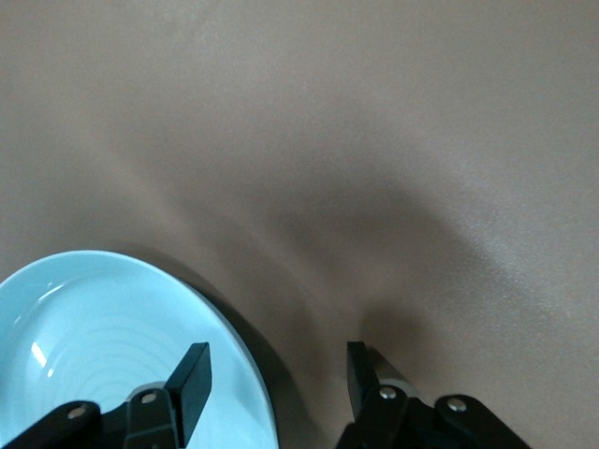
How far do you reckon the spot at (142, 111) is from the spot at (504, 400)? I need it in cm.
Approx. 20.5 centimeters
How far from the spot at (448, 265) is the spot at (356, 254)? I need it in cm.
Approx. 3.7 centimeters
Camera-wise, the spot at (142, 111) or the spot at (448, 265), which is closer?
The spot at (448, 265)
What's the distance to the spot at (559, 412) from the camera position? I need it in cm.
Approx. 13.5 centimeters
